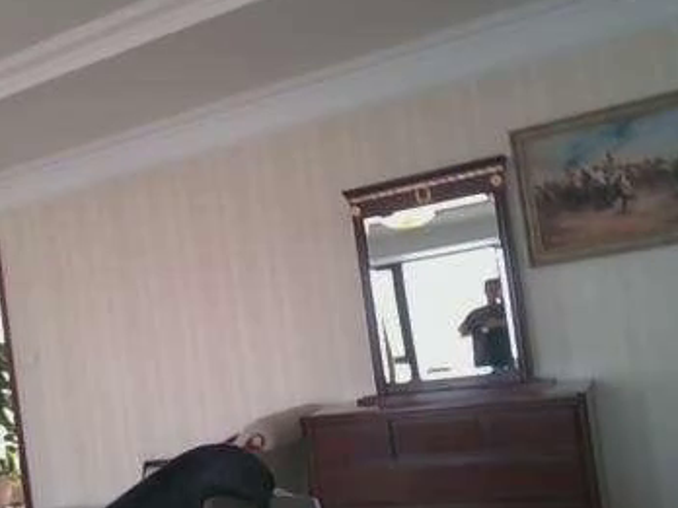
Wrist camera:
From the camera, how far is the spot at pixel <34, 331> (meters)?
4.36 m
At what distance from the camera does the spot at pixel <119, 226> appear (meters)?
4.18 m
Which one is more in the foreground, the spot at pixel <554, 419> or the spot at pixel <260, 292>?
The spot at pixel <554, 419>
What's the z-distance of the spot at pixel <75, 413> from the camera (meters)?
4.22 m
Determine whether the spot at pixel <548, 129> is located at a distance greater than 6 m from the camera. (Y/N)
N
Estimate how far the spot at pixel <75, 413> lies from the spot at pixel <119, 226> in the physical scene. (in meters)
1.13 m
